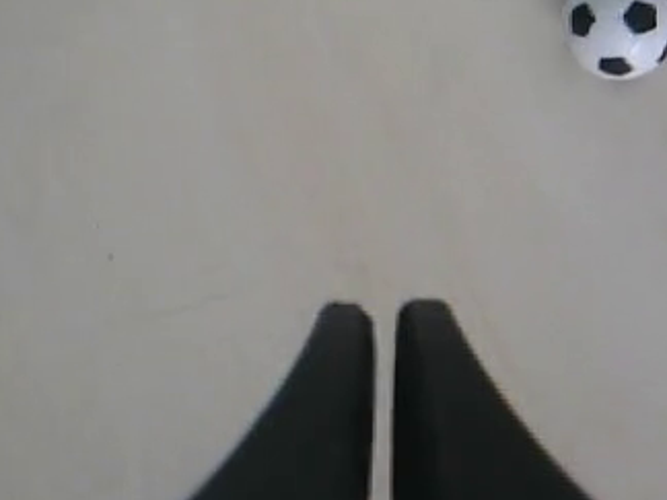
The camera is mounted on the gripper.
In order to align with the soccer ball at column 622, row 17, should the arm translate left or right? right
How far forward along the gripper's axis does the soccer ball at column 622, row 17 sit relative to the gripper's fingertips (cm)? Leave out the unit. 19.5
